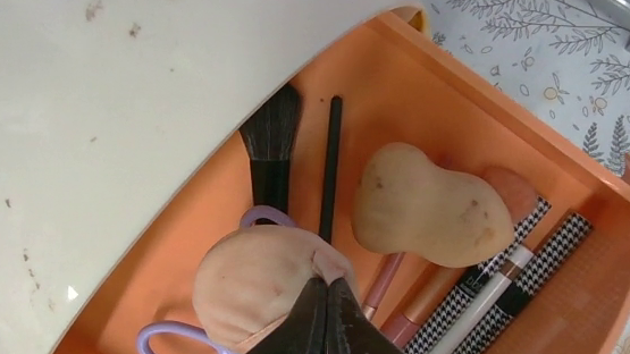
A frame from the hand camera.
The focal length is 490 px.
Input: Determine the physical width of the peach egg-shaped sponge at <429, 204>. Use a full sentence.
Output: To grasp the peach egg-shaped sponge at <429, 204>, the gripper must open about 3.1 cm.
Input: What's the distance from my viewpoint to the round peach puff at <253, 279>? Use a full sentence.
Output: The z-distance from the camera to the round peach puff at <253, 279> is 14.4 cm.
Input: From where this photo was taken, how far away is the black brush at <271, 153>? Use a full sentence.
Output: The depth of the black brush at <271, 153> is 18.4 cm.
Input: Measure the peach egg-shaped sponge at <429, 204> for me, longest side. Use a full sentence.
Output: The object referred to as the peach egg-shaped sponge at <429, 204> is roughly 5.4 cm long.
